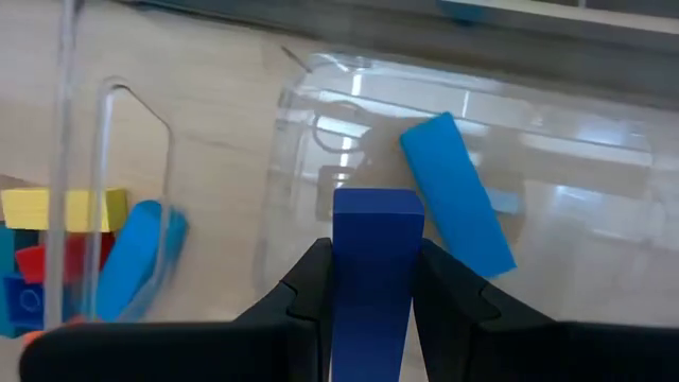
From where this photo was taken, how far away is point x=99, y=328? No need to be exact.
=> 4 cm
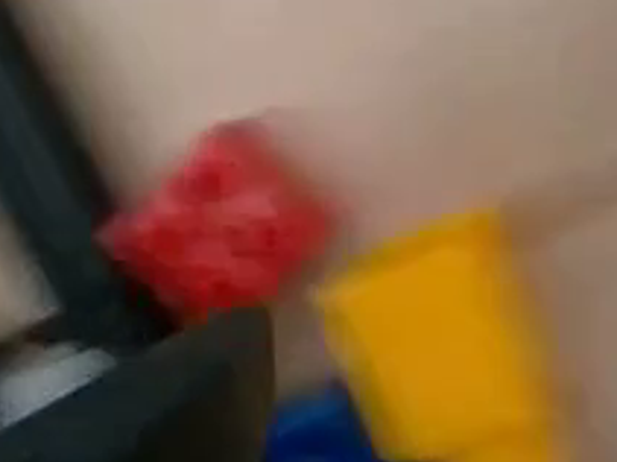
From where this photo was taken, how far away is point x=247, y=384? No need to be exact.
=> 10 cm
